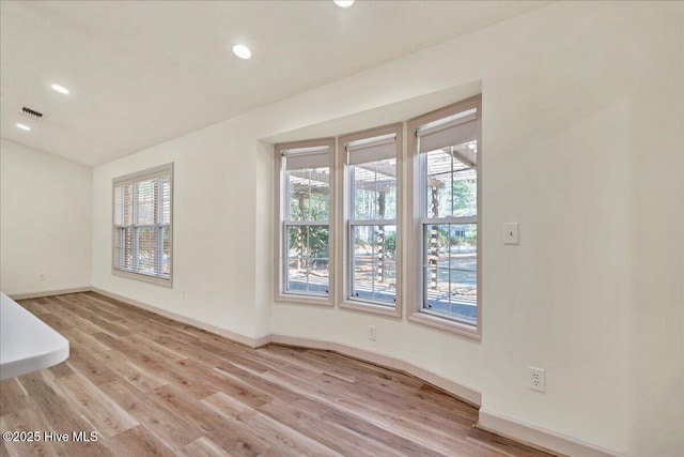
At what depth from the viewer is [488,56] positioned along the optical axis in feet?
6.63

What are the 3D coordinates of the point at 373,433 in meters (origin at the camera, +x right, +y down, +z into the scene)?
(0.19, 1.24, 1.96)

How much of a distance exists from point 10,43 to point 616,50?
4.64 meters

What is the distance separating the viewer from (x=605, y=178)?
1666 mm

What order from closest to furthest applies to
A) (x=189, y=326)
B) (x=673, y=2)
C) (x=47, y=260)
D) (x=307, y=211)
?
1. (x=673, y=2)
2. (x=307, y=211)
3. (x=189, y=326)
4. (x=47, y=260)

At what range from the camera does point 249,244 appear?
346 centimetres

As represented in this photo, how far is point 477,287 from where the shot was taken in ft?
7.55

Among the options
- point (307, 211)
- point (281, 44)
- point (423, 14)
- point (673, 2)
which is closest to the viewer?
point (673, 2)

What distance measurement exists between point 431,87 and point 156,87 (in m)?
2.71

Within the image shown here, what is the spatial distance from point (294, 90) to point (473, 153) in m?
1.70

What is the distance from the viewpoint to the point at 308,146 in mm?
3400

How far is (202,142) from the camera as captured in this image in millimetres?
4070

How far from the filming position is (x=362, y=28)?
7.07ft

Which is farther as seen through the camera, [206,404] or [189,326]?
[189,326]

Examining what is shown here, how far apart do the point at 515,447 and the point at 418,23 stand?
8.52 feet

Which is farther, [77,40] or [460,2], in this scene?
[77,40]

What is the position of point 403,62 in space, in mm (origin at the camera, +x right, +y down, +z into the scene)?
(453, -1222, 2391)

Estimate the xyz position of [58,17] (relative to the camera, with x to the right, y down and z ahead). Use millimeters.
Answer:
(-2207, -1638, 2521)

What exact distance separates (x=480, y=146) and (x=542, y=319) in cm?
117

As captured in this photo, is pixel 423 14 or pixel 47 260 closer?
pixel 423 14

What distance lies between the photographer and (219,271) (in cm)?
380

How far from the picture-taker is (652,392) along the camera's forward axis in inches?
61.1

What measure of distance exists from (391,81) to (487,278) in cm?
158
